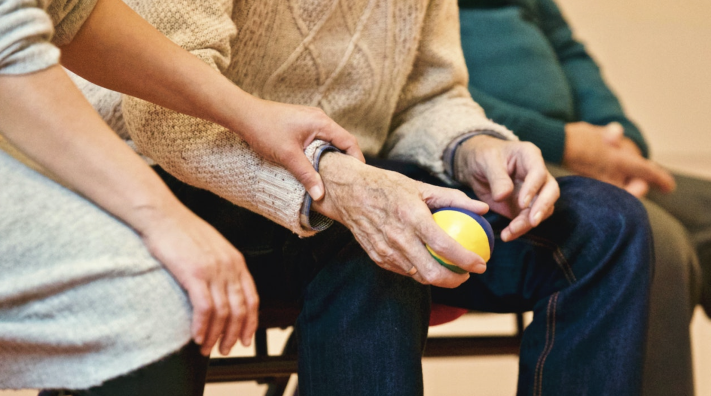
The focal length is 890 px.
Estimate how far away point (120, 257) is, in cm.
66.2
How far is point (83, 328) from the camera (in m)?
0.657
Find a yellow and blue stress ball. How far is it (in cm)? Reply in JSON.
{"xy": [464, 233], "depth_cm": 78.1}
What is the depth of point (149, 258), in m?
0.676
